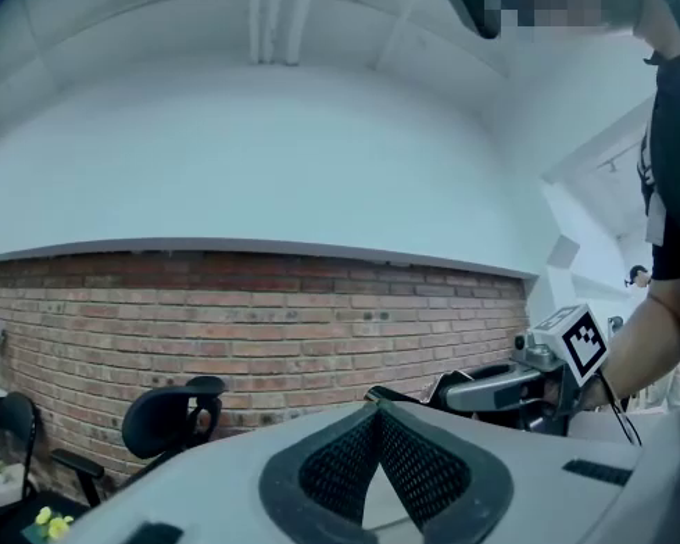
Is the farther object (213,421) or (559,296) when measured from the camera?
(559,296)

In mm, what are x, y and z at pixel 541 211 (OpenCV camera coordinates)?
(1214, -417, 936)

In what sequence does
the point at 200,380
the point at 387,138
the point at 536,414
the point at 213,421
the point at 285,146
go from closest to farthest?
1. the point at 536,414
2. the point at 213,421
3. the point at 200,380
4. the point at 285,146
5. the point at 387,138

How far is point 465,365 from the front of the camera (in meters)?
0.797

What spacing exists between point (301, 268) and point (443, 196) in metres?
0.750

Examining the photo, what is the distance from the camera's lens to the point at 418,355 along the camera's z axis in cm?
77.3

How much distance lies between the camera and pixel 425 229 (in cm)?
82.9

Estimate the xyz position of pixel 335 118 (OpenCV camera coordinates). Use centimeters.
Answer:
(-4.2, -77.2, 95.6)

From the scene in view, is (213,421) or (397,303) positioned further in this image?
(397,303)

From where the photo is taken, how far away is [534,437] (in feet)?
0.141

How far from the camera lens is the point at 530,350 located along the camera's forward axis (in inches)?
6.86

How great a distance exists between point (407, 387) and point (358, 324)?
0.325m

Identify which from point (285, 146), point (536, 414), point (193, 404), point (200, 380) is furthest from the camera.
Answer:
point (285, 146)

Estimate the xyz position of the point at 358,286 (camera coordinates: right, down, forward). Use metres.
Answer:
(0.074, 0.057, 0.824)

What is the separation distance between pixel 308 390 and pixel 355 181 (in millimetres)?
815

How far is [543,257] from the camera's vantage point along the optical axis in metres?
0.925

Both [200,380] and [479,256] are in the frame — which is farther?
[479,256]

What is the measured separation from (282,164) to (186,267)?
1.714 ft

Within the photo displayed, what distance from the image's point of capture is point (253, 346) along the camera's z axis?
26.32 inches

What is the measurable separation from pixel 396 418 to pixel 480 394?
0.482ft

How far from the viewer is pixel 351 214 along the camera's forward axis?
0.770 metres

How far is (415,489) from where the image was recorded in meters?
0.057

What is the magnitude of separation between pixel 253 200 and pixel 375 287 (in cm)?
55.8
